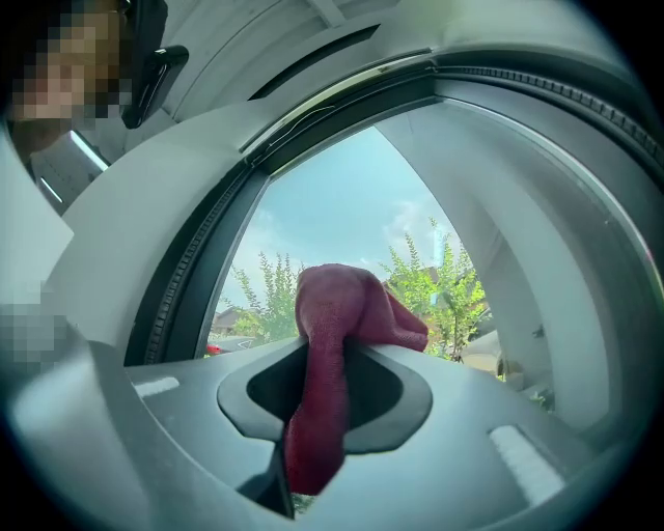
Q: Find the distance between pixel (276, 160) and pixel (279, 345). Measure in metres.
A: 0.607 m
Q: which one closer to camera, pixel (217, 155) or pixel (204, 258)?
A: pixel (204, 258)
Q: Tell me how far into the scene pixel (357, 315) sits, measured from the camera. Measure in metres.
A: 0.101 m
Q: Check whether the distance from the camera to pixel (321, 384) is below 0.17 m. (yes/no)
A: yes
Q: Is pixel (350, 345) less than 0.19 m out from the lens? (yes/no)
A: yes
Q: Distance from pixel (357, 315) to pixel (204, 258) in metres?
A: 0.348 m
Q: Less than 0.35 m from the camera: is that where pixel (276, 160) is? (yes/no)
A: no
